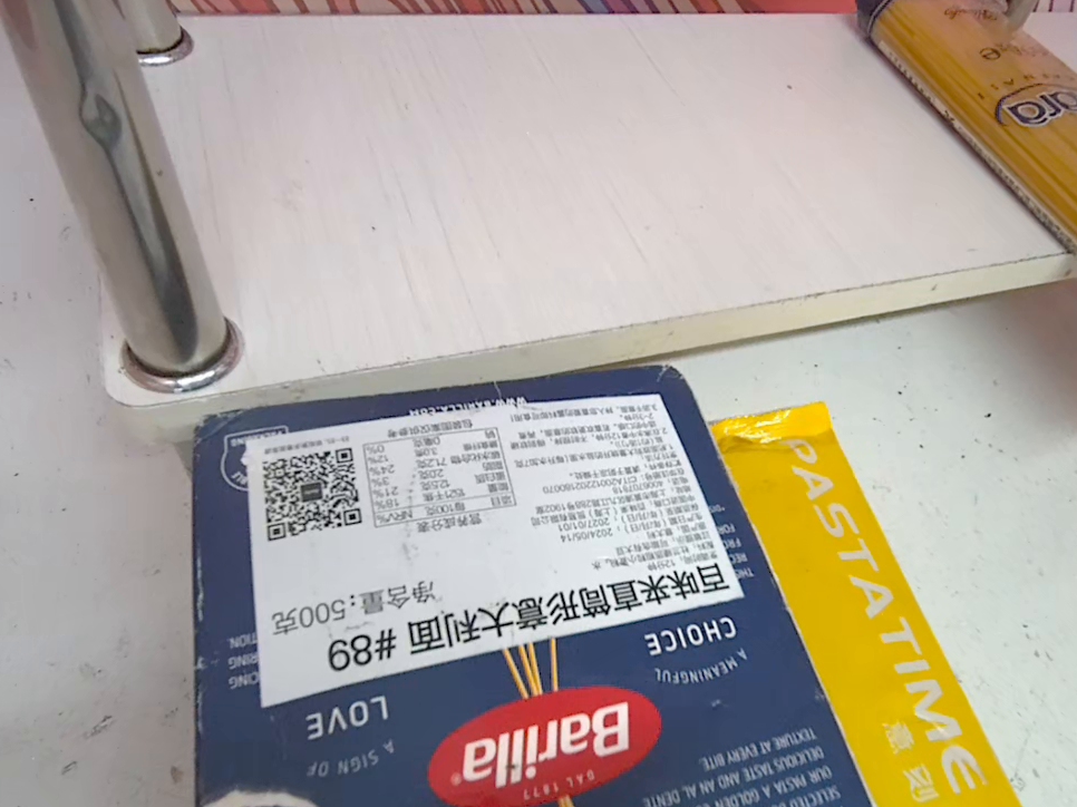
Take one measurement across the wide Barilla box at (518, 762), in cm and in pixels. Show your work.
Physical span ≈ 14.0 cm
Edge pixels: (197, 766), (851, 759)
Apparent span = √((851 − 197)² + (766 − 759)²) = 654 px
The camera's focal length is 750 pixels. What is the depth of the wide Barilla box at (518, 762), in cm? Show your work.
Distance = focal length × physical span ÷ apparent span = 750 × 14.0 ÷ 654 = 16.1 cm
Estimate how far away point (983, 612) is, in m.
0.28
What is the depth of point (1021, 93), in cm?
35.1
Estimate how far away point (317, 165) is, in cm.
27.1
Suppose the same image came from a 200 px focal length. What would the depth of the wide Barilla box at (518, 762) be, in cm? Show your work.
Distance = focal length × physical span ÷ apparent span = 200 × 14.0 ÷ 654 = 4.3 cm
